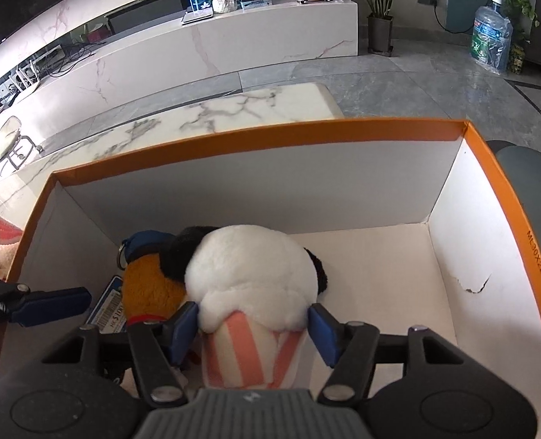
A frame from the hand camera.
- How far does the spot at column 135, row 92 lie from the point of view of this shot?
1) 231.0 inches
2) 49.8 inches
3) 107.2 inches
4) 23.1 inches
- 2
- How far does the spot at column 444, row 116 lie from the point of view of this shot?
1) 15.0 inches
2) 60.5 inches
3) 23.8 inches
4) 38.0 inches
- 4
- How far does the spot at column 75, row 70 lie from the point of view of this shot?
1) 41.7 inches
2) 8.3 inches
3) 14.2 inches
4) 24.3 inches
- 1
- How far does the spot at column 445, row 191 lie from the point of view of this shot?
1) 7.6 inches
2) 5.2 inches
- 1
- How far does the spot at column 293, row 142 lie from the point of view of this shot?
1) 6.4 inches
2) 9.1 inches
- 1
